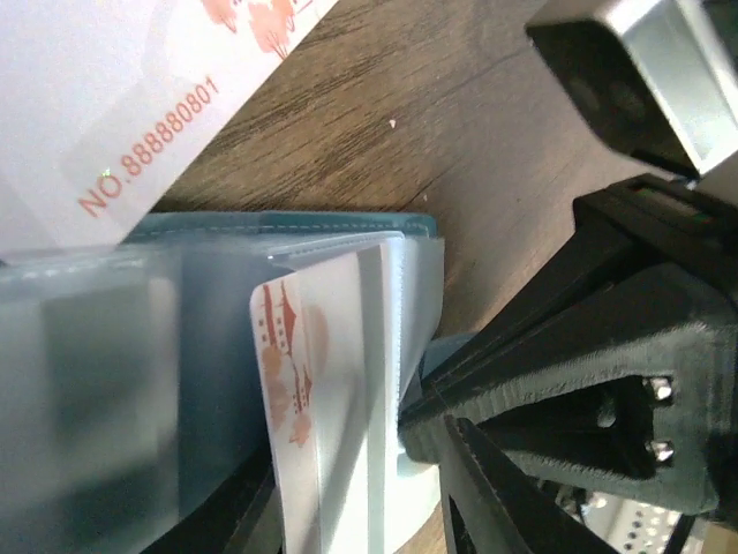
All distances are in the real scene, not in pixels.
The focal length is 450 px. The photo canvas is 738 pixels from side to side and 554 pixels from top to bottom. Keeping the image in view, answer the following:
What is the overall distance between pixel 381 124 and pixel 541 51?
4.3 centimetres

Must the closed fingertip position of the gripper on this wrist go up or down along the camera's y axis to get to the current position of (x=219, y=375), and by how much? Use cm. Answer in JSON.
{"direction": "up", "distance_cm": 1.9}

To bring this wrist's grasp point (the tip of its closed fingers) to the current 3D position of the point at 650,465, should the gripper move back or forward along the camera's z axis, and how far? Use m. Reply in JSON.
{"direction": "forward", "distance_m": 0.019}

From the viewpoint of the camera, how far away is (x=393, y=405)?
4.44 inches

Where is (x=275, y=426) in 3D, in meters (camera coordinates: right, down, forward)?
(-0.016, 0.024, 0.075)

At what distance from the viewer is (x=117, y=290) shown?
0.06m

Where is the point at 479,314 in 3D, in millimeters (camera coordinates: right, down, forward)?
(40, 13, 170)

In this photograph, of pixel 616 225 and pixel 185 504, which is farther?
pixel 616 225

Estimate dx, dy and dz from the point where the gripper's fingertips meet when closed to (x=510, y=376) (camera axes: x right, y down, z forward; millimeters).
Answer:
(32, -12, 14)

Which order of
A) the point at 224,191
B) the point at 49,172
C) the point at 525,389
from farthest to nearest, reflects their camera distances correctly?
1. the point at 525,389
2. the point at 224,191
3. the point at 49,172

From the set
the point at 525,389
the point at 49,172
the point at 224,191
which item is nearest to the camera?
the point at 49,172

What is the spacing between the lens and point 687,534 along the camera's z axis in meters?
0.24

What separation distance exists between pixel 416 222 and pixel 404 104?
31 millimetres

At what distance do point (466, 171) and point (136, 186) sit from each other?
101 mm

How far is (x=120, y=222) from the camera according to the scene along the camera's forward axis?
2.69 inches

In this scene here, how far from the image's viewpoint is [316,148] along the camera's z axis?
0.313 ft

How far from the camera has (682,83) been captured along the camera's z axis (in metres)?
0.08

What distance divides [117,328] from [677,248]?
118 millimetres

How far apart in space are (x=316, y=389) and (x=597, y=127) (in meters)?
0.10

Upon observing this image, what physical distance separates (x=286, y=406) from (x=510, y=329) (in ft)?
0.22

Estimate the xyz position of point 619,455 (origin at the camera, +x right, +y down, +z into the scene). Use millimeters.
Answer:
(66, 47, 121)

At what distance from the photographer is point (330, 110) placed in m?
0.10

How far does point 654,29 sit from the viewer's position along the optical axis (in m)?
0.07

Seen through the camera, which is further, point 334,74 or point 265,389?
point 334,74

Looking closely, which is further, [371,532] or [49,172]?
[371,532]

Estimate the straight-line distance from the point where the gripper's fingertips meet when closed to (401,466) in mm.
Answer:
34

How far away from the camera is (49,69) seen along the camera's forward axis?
0.191 ft
